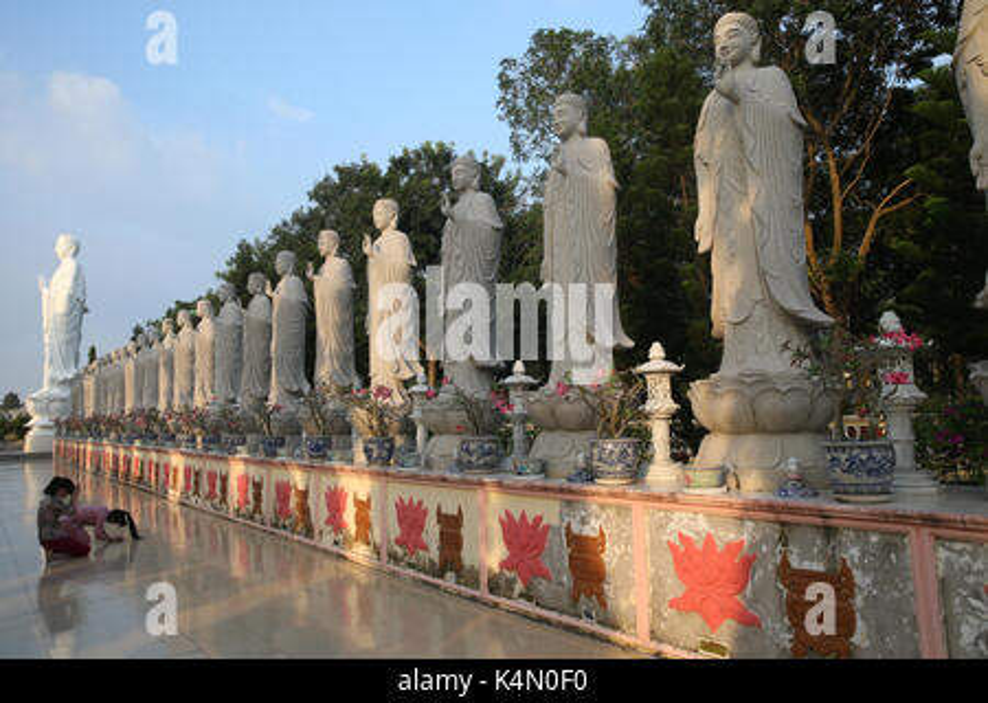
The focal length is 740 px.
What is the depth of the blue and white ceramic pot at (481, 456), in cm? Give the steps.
Endpoints: (456, 455), (501, 455)
True size ≈ 28.8 cm
Size in the image = 501 - 456 = 45 px
Distance = focal length × true size / size in the image = 740 × 28.8 / 45 = 473.6 cm
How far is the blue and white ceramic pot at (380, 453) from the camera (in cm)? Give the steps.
Endpoints: (362, 449), (394, 449)
True size ≈ 25.3 cm
Size in the image = 394 - 362 = 32 px
Distance = focal length × true size / size in the image = 740 × 25.3 / 32 = 585.1 cm
